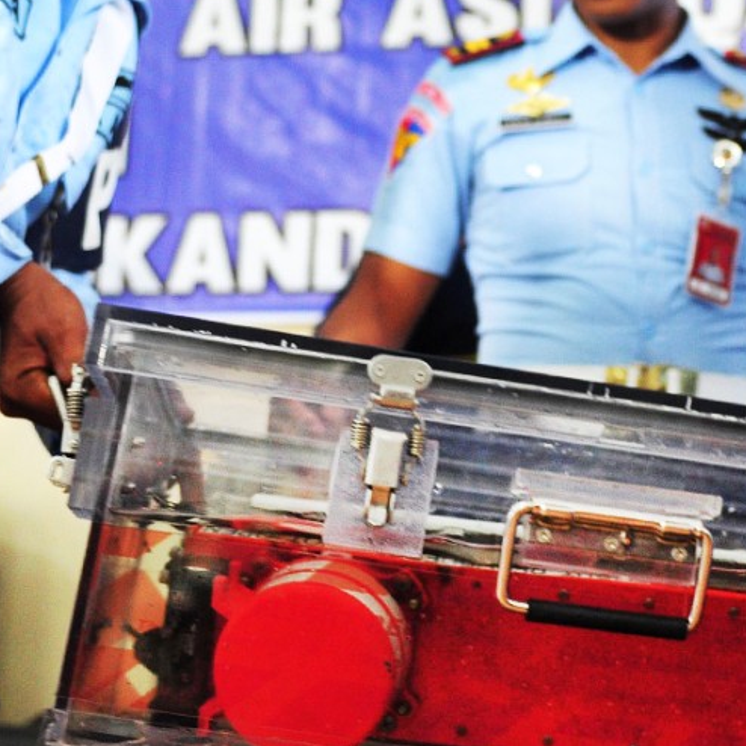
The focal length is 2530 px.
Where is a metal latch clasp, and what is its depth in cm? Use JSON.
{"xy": [388, 437], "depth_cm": 145.6}
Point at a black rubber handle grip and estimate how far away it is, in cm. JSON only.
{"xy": [607, 619], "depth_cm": 142.1}
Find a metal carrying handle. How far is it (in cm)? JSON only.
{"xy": [606, 612], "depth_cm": 142.4}
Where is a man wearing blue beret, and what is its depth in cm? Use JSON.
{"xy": [616, 151], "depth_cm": 265.7}
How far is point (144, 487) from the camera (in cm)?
146.4
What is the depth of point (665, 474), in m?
1.476
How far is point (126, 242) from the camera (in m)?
2.958
